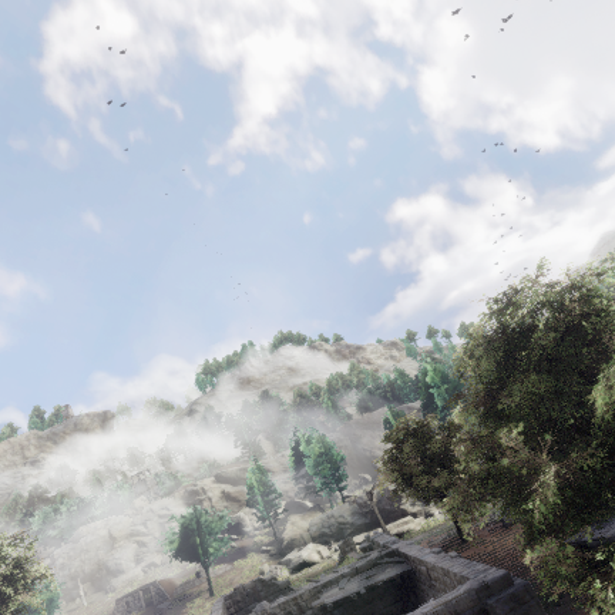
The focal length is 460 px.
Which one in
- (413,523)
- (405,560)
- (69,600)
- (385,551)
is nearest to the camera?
(405,560)

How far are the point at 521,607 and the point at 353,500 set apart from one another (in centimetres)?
3985

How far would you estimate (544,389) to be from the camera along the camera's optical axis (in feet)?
31.7

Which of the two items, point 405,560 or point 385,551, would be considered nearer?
point 405,560

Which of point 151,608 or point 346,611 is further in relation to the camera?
point 151,608

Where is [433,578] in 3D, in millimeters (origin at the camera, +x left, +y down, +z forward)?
(-4527, 9918, 15474)

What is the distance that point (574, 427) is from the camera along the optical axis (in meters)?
11.2

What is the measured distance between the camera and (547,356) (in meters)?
9.23

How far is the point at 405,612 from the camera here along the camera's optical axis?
1748 centimetres

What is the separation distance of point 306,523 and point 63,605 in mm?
51469

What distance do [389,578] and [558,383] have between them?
12.6 meters

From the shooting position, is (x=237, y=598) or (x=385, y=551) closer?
(x=385, y=551)

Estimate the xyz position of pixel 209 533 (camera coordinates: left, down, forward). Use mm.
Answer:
(10337, 24529, 45999)

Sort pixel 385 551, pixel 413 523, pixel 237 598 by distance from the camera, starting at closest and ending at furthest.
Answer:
pixel 385 551 → pixel 237 598 → pixel 413 523

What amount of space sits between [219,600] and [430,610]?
68.2 feet

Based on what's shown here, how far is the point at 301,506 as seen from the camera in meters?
72.5

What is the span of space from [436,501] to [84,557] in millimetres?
76149

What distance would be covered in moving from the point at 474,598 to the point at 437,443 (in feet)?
43.0

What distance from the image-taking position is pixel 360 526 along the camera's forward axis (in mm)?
44540

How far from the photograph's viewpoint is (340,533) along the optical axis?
150ft

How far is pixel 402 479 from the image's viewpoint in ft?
79.6

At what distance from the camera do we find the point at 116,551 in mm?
72704

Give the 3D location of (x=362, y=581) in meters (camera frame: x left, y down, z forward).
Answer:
(-2.32, 11.79, 18.16)
